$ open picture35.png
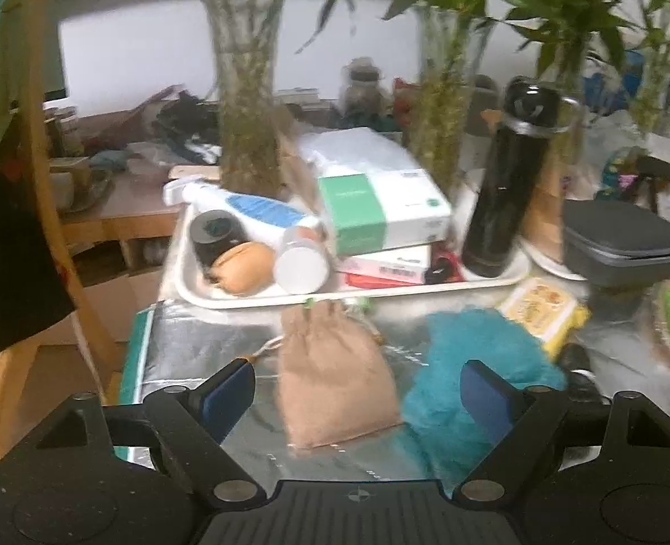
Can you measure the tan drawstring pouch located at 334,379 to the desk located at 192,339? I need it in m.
0.152 meters
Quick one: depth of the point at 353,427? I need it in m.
0.316 meters
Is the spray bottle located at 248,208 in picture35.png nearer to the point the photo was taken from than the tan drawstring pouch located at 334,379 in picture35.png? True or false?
false
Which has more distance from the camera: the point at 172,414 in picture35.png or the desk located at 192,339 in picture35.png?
the desk located at 192,339 in picture35.png
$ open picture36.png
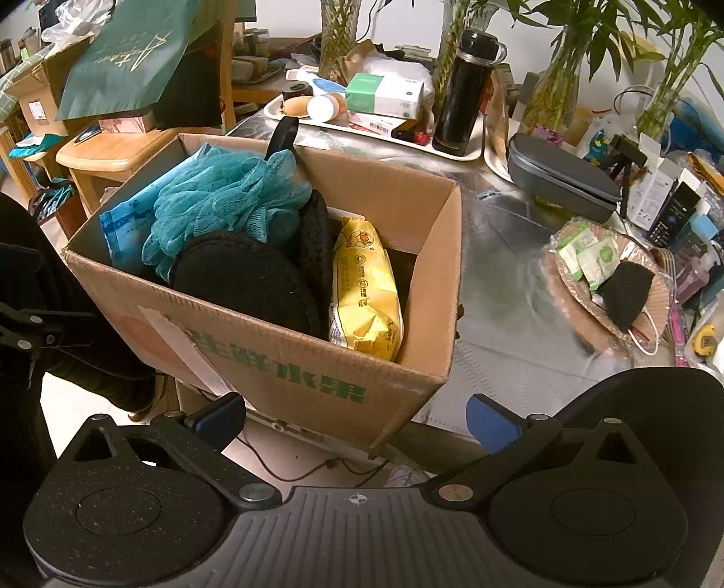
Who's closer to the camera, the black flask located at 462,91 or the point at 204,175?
the point at 204,175
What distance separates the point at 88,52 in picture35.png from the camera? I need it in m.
0.804 meters
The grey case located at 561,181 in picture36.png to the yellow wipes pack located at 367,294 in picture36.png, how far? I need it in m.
0.421 meters
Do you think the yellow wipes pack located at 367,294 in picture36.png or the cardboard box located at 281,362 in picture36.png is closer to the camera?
the cardboard box
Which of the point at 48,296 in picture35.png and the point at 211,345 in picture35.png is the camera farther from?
the point at 48,296 in picture35.png
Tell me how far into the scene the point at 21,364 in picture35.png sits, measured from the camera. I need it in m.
0.400 meters
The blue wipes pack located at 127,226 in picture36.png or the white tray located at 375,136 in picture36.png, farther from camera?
the white tray
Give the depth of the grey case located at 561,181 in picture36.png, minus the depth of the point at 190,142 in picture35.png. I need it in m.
-0.280 meters
